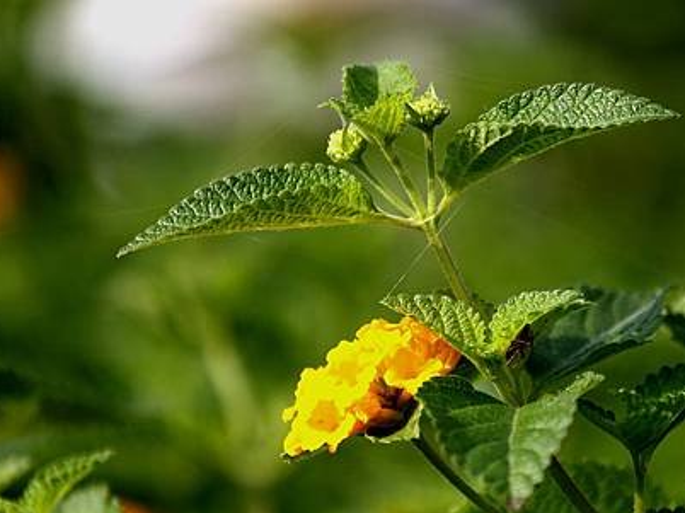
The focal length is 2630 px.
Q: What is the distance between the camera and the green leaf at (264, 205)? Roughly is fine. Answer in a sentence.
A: Measured from the camera, the green leaf at (264, 205) is 39 cm away.
